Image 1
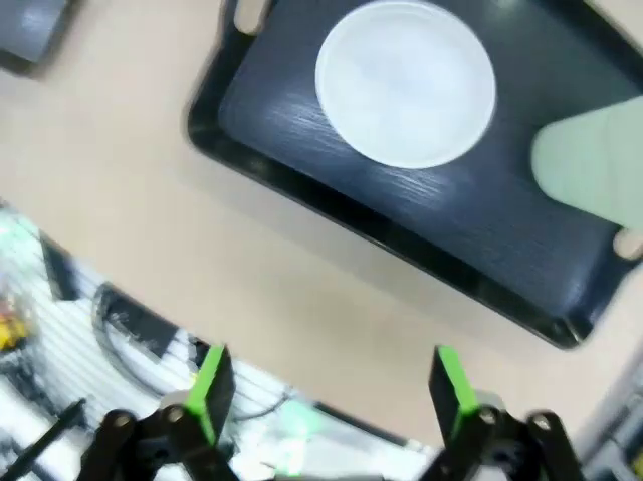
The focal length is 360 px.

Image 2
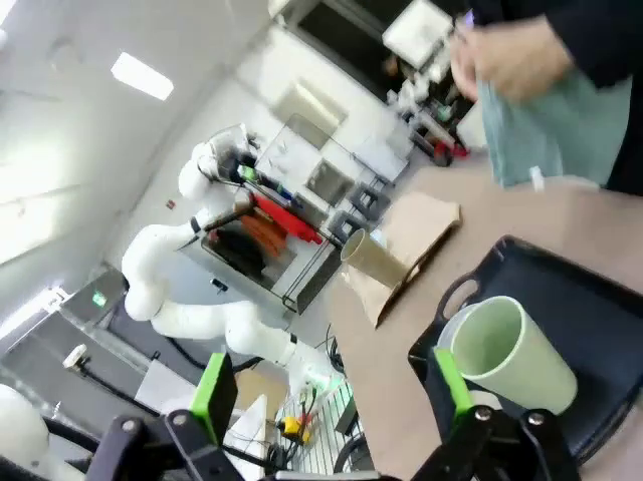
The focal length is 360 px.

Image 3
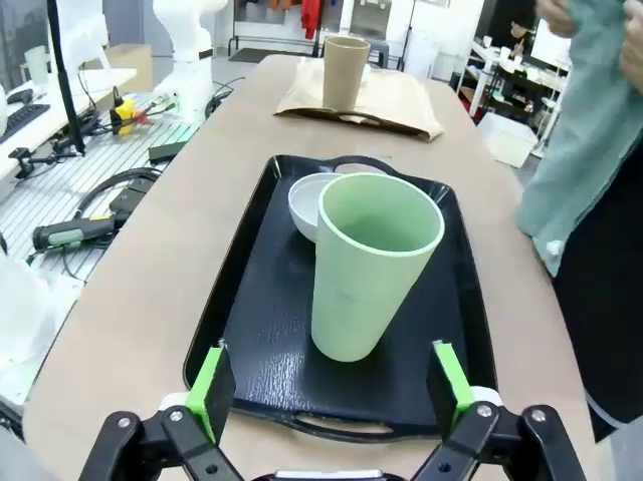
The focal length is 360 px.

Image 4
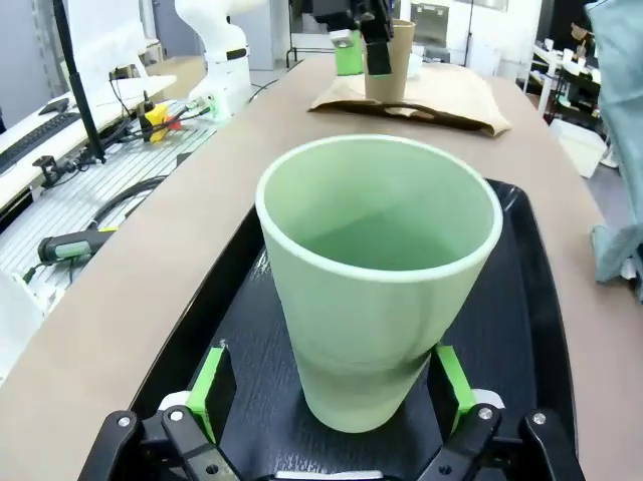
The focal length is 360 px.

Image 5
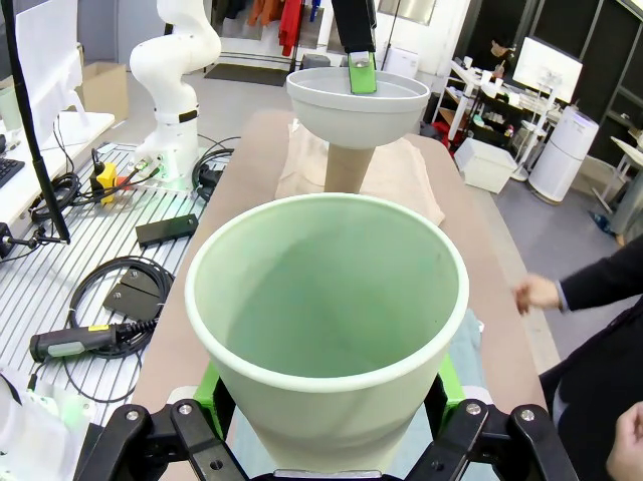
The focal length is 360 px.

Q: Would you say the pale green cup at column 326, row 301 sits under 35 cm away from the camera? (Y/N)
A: Y.
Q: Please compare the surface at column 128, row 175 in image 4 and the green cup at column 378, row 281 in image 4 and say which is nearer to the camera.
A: The green cup at column 378, row 281 in image 4.
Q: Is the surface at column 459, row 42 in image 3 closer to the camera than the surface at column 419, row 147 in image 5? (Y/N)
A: N.
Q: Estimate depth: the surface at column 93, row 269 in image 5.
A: 67.3 cm.
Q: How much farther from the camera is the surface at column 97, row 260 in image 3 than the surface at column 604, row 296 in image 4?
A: 26.4 cm.
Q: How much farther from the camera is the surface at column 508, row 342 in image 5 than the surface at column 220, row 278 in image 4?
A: 26.0 cm.
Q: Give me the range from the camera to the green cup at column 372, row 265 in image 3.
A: 21.9 cm.
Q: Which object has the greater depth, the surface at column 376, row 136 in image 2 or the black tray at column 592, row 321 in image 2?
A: The surface at column 376, row 136 in image 2.
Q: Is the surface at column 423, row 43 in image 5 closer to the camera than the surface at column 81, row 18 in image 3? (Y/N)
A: N.
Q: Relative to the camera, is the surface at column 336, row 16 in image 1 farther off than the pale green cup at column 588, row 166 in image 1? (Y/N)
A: Y.
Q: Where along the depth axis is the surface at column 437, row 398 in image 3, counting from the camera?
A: 11.8 cm.
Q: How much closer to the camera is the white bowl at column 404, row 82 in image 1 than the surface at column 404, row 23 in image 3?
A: 344.2 cm.
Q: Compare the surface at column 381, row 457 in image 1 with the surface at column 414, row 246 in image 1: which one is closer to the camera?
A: The surface at column 414, row 246 in image 1.
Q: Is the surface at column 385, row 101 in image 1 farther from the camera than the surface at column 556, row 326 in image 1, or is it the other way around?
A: The surface at column 556, row 326 in image 1.
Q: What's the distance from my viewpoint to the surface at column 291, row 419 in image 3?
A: 28.1 cm.
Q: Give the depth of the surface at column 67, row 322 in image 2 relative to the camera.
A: 330.9 cm.
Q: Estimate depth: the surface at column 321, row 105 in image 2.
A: 442.0 cm.
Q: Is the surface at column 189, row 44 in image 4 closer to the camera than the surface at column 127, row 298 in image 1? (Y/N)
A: N.
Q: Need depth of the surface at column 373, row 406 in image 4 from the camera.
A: 16.7 cm.
